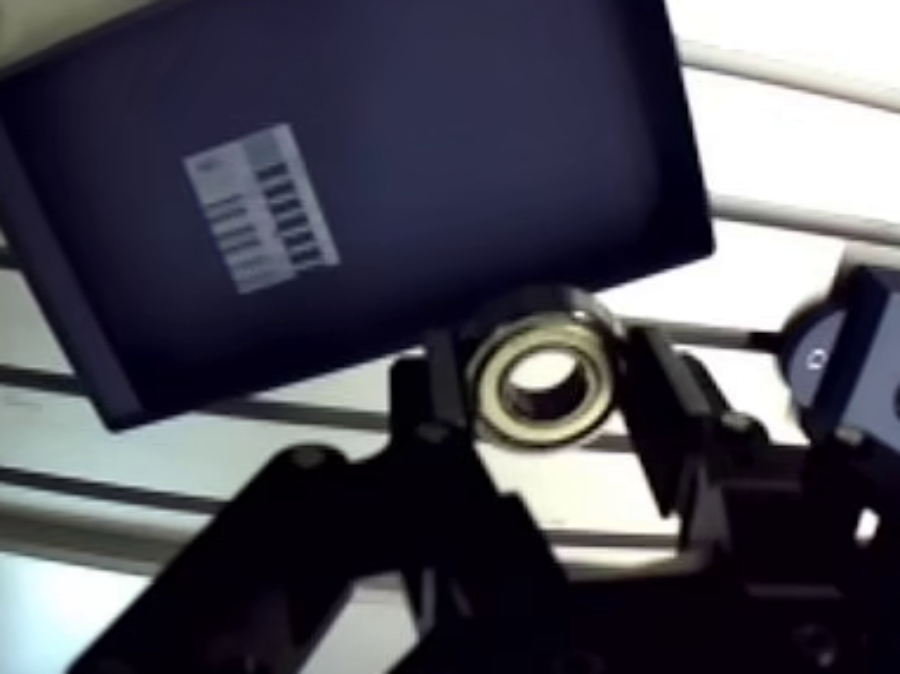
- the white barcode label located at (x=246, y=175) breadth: 3.5 cm
